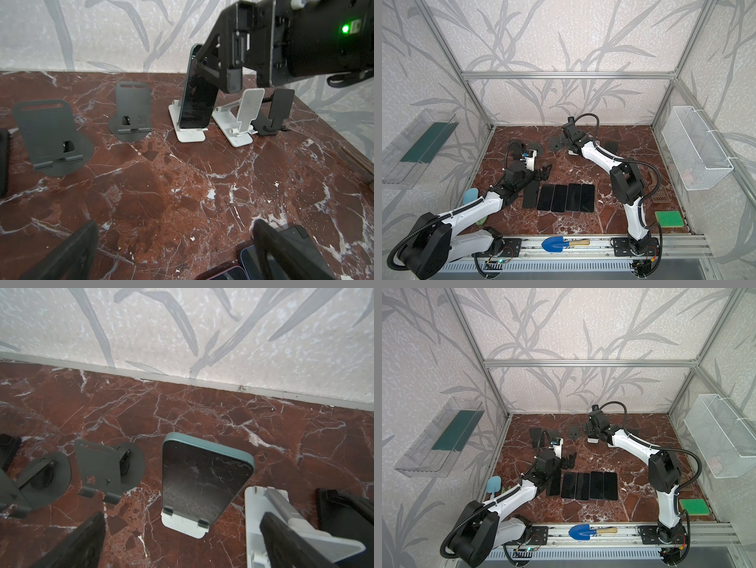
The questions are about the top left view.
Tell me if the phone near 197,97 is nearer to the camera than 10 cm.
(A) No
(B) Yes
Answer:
(A) No
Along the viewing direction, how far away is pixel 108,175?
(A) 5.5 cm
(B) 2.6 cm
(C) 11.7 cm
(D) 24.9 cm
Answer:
(D) 24.9 cm
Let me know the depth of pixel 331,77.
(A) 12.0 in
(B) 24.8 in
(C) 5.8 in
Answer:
(C) 5.8 in
